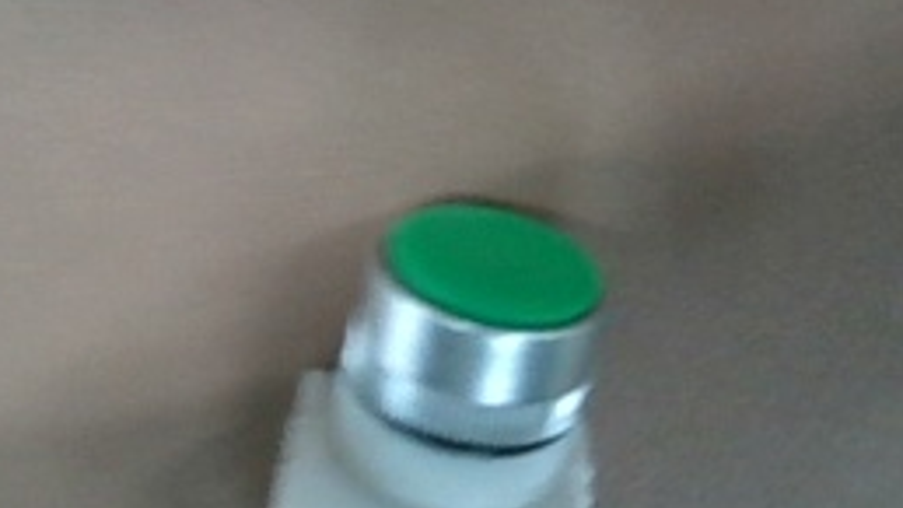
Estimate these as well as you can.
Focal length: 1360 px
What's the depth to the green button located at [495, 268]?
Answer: I'd say 0.15 meters.
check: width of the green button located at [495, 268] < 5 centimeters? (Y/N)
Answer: Y
